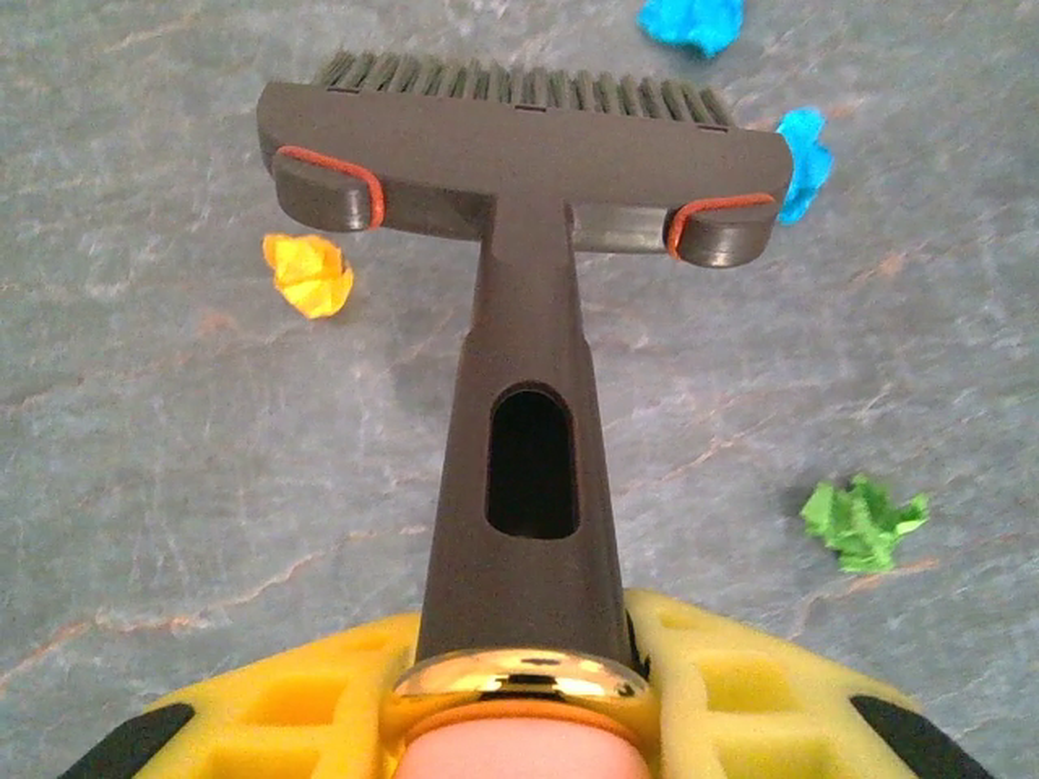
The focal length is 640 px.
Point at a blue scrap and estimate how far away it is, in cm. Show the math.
Position in the image: (708, 25)
Edges: (643, 29), (739, 29)
Apparent span = 739 − 643 = 96 px
Actual span ≈ 5.5 cm
Distance = focal length × actual span ÷ apparent span = 640 × 5.5 ÷ 96 = 36.7 cm
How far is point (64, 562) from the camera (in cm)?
30.7
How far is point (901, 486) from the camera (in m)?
0.346
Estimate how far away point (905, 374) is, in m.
0.358
